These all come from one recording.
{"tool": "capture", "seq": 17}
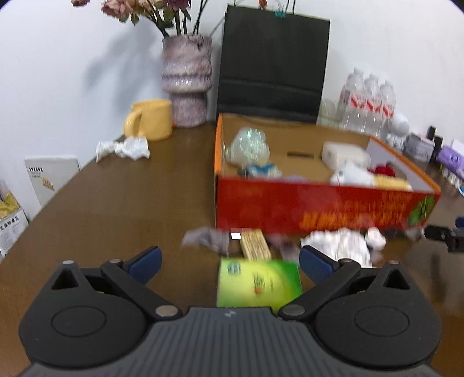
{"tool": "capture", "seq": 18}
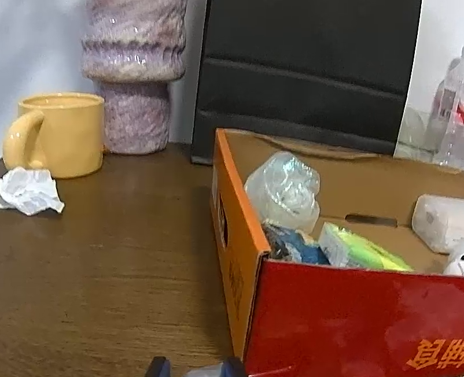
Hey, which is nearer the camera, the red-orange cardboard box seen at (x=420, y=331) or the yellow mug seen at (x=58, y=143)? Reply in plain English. The red-orange cardboard box.
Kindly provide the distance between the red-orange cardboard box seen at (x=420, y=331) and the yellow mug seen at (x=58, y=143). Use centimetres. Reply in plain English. Somewhere around 36.3 centimeters.
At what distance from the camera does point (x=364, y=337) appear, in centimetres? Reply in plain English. 18.1 centimeters or so.
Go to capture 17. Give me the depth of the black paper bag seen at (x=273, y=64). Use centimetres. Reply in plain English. The black paper bag seen at (x=273, y=64) sits about 43.4 centimeters away.
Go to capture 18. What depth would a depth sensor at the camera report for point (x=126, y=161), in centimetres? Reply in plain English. Depth: 49.8 centimeters.
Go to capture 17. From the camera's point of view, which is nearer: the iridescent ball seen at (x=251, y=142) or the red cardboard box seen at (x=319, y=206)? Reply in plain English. It looks like the red cardboard box is nearer.
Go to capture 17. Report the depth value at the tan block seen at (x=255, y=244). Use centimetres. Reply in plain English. Roughly 19.5 centimeters.
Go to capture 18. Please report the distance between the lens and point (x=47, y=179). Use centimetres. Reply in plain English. Somewhere near 38.4 centimeters.
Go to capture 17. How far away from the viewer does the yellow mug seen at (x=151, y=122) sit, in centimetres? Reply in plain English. Close to 42.0 centimeters.
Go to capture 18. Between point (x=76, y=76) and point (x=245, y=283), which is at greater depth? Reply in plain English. point (x=76, y=76)
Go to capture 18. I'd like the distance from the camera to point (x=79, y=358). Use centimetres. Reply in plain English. Looks like 19.1 centimeters.
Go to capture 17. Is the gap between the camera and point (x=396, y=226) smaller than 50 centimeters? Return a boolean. true
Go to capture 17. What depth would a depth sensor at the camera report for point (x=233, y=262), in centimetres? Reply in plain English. It's roughly 17.1 centimeters from the lens.
